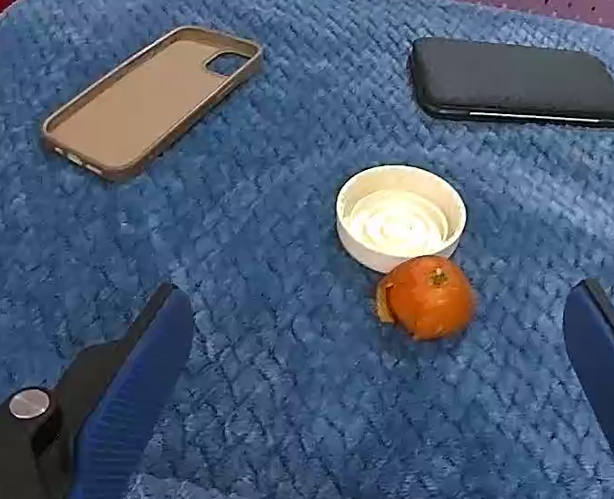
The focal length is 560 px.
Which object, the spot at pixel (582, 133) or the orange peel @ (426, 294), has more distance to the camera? In this photo, of the spot at pixel (582, 133) and the orange peel @ (426, 294), the more distant one is the spot at pixel (582, 133).
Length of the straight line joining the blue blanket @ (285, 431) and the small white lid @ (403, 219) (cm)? The distance separating the blue blanket @ (285, 431) and the small white lid @ (403, 219) is roughly 12.0 centimetres.
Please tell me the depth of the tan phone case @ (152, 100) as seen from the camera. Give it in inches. In camera coordinates, the tan phone case @ (152, 100) has a depth of 12.9 inches.
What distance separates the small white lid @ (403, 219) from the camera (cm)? Relative to the camera, the small white lid @ (403, 219) sits at a depth of 26.9 centimetres.
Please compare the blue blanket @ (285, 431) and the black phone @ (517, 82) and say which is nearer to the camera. Weighing the blue blanket @ (285, 431) against the black phone @ (517, 82) for camera distance, the nearer is the blue blanket.
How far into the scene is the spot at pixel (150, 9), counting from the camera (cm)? The z-distance from the camera to the spot at pixel (150, 9) is 40.0 centimetres.
